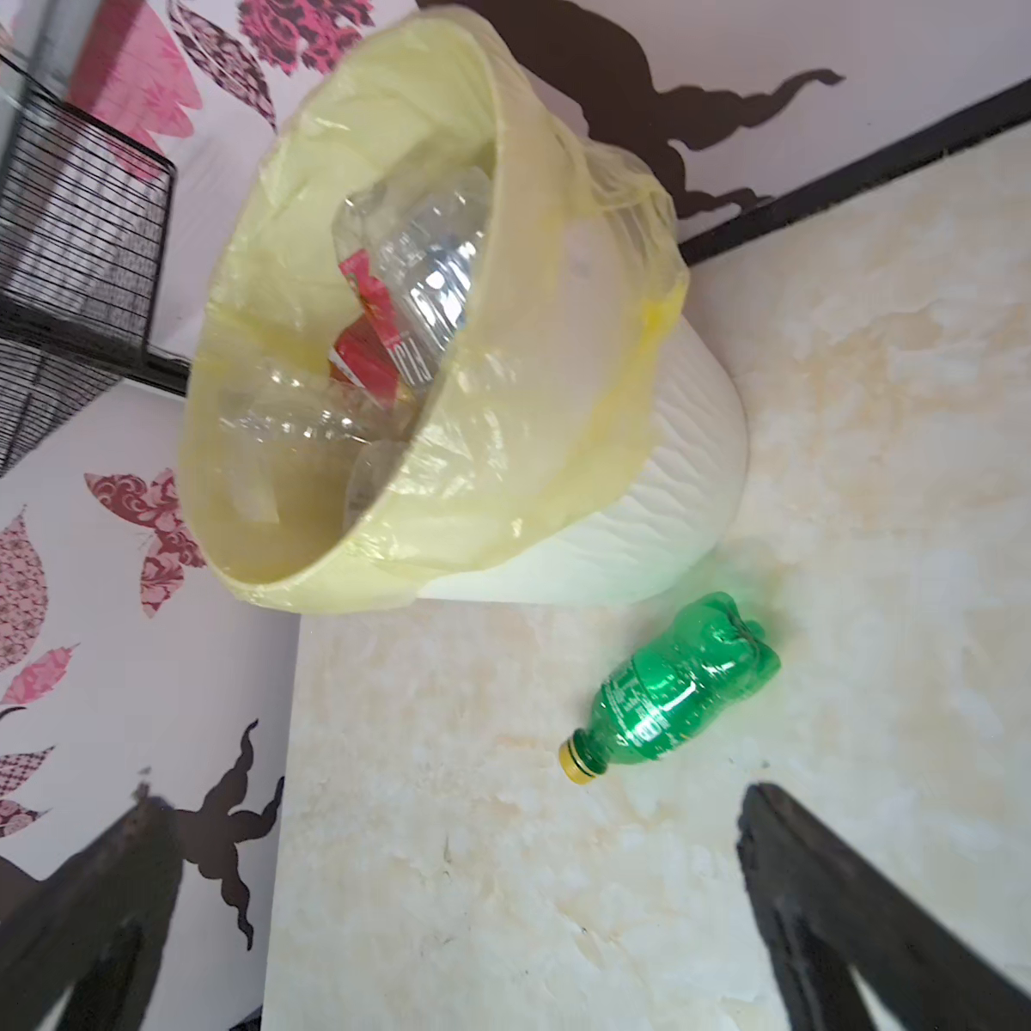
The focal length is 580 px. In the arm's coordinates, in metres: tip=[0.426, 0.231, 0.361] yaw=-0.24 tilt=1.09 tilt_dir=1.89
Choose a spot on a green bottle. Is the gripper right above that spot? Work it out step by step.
Green bottle: at (708, 663)
Going straight down, the gripper lands at: (887, 759)
Offset right in the image ≈ -0.071 m
Offset up in the image ≈ 0.051 m
Image right, in the arm's axes = (cos(yaw), sin(yaw)) = (cos(-0.24), sin(-0.24)) = (0.971, -0.238)
Image up, in the arm's axes = (-sin(yaw), cos(yaw)) = (0.238, 0.971)
Move = offset right · image right + offset up · image up = -0.071 · (0.971, -0.238) + 0.051 · (0.238, 0.971) = (-0.057, 0.066) m
Goal = tip + move = (0.426, 0.231) + (-0.057, 0.066) = (0.369, 0.297) m
Length of the move = √((-0.057)² + 0.066²) = 0.087 m
Lined up (within 0.02 m)? 0.087 ≥ 0.02, so no
